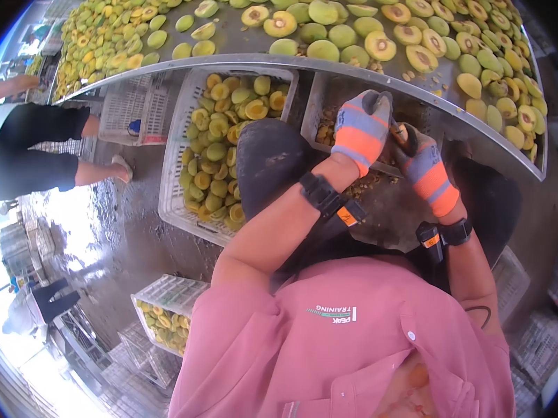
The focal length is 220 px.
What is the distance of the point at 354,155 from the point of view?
0.25m

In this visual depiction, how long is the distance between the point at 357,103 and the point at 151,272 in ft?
4.64

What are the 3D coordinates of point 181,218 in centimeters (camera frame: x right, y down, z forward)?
(-33.8, 3.0, 69.3)

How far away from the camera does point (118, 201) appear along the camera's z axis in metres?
1.11

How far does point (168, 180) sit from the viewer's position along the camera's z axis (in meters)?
0.66

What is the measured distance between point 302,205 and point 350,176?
0.244 ft

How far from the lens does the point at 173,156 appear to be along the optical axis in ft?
2.12

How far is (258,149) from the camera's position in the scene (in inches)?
11.73

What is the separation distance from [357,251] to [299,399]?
0.29 metres

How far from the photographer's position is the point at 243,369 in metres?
0.14

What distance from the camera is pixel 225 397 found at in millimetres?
111

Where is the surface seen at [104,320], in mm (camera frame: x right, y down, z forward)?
(-2079, 1283, 1640)

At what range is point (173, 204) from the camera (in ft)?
2.36

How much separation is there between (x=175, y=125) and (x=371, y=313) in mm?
695

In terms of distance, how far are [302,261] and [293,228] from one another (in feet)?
0.26

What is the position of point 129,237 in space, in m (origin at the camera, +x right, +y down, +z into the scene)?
(-0.989, 0.172, 1.159)

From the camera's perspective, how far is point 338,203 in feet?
0.92
